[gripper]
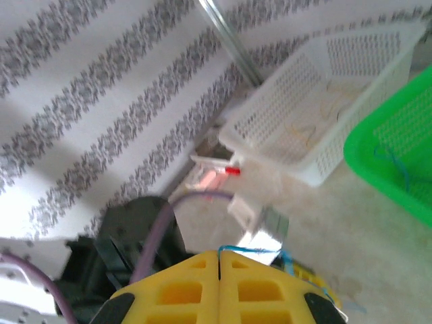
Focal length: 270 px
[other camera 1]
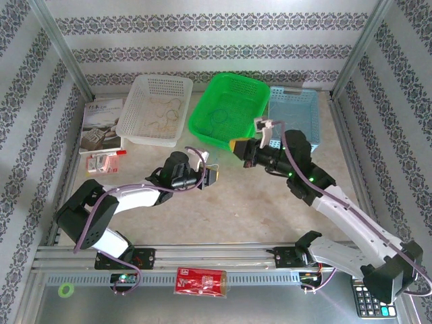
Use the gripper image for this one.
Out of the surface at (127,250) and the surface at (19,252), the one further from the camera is the surface at (19,252).
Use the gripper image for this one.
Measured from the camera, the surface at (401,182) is 15.0 inches away.
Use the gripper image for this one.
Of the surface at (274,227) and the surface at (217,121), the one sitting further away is the surface at (217,121).
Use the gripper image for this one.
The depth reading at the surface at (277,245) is 8.4 inches.
